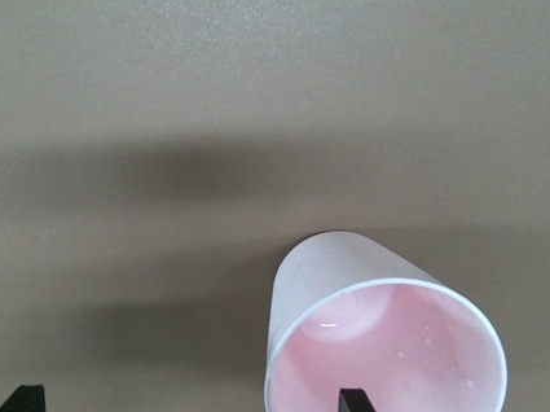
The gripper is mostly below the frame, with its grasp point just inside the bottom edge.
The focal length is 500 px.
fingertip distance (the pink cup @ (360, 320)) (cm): 10.0
